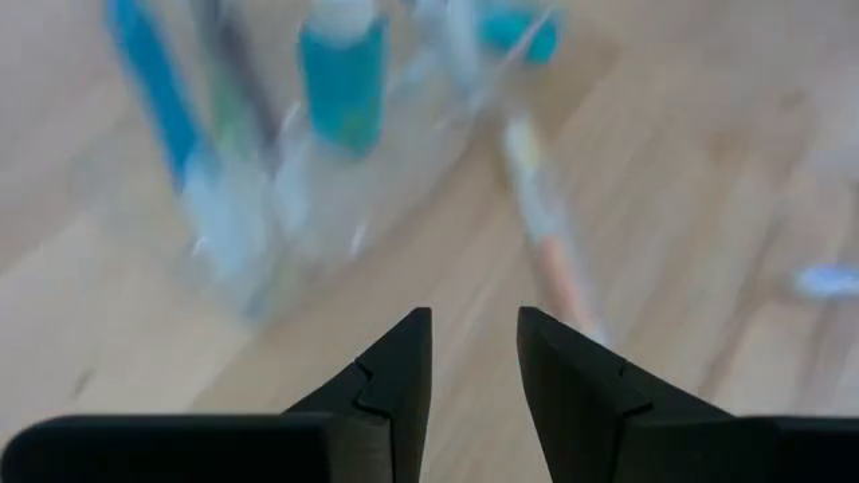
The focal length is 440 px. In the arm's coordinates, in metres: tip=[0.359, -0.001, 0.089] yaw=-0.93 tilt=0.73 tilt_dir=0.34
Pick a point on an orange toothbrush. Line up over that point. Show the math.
Orange toothbrush: pixel (546, 228)
Where the gripper would land: (405, 356)
Offset right in the image ≈ 0.072 m
Offset up in the image ≈ 0.065 m
Image right, in the arm's axes = (cos(yaw), sin(yaw)) = (cos(-0.93), sin(-0.93)) = (0.598, -0.802)
Image up, in the arm's axes = (-sin(yaw), cos(yaw)) = (0.802, 0.598)
Move = offset right × image right + offset up × image up = 0.072 × (0.598, -0.802) + 0.065 × (0.802, 0.598) = (0.095, -0.019) m
New position = tip + move = (0.359, -0.001) + (0.095, -0.019) = (0.454, -0.020) m
Distance to move = √(0.095² + (-0.019)²) = 0.097 m
Lined up before moving (within 0.02 m)? 0.097 ≥ 0.02, so no
